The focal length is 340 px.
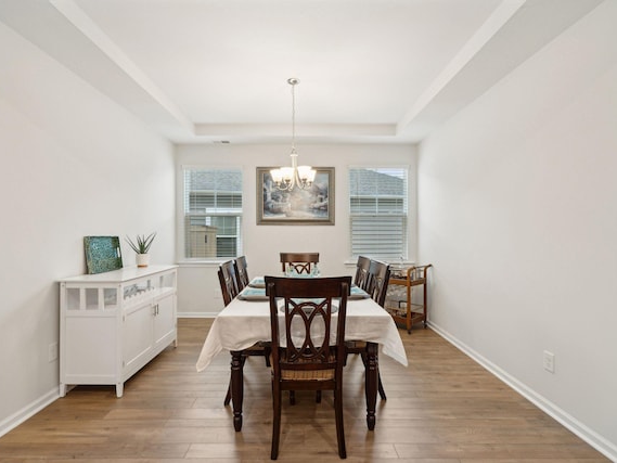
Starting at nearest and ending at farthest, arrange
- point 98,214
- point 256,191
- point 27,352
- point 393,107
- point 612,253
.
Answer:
1. point 612,253
2. point 27,352
3. point 98,214
4. point 393,107
5. point 256,191

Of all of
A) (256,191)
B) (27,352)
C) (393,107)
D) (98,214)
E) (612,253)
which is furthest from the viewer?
(256,191)

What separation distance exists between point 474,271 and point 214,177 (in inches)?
143

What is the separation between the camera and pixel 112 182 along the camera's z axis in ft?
10.9

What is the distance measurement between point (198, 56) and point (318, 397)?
2842mm

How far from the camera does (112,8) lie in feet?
7.07

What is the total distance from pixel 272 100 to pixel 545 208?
273 cm

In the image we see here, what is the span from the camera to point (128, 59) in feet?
9.16

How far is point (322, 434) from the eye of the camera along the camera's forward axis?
210cm

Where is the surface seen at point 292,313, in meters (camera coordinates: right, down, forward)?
(-0.09, 0.47, 1.93)

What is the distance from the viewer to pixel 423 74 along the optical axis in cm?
315

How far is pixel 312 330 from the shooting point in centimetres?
213

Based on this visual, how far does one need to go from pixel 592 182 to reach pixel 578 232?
31 centimetres

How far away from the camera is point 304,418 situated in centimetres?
228

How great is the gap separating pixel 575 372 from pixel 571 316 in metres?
0.35

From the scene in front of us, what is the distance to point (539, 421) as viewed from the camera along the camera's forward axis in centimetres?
228

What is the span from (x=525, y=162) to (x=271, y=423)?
8.66 feet

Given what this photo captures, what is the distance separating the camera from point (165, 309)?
3.41 metres

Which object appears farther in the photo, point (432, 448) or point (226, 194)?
point (226, 194)

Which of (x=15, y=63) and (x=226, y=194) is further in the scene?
(x=226, y=194)

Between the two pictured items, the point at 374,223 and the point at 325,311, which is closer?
the point at 325,311

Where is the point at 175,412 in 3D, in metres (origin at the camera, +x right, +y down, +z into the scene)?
(-0.93, 1.26, 2.35)

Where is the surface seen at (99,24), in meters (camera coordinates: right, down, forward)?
(-1.44, -1.43, 2.32)
